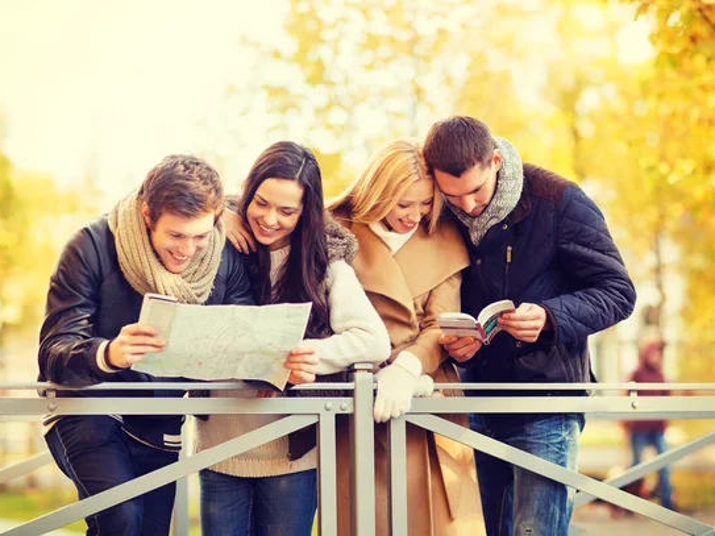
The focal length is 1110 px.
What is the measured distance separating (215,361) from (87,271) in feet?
1.65

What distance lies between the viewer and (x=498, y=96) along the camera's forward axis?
8743 millimetres

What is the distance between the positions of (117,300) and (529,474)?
1.51 m

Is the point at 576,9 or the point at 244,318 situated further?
the point at 576,9

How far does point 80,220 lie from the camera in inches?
592

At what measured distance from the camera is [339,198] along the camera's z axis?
404cm

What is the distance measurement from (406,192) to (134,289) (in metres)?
1.00

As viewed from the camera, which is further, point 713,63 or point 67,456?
point 713,63

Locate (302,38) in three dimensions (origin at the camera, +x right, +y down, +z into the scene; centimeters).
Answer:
(-39, -160, 776)

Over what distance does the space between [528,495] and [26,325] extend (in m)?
13.5

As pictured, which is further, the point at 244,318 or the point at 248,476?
the point at 248,476

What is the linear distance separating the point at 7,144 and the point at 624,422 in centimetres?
913

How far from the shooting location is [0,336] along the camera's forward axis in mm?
15384

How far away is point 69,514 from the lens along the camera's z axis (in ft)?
11.0

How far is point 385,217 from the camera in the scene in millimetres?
3940

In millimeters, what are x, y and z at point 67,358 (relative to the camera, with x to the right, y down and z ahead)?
(-840, 263, 3212)

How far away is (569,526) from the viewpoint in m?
4.52

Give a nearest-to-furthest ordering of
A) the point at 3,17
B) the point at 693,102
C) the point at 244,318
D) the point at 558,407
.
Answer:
1. the point at 244,318
2. the point at 558,407
3. the point at 693,102
4. the point at 3,17

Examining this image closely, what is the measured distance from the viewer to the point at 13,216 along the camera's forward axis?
14.7m

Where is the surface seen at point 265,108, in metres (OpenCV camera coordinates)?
(-0.66, -1.15, 7.98)

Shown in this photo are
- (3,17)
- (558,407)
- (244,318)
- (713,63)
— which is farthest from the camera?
(3,17)

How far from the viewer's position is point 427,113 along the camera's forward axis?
8.04 metres

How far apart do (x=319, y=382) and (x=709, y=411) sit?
140cm
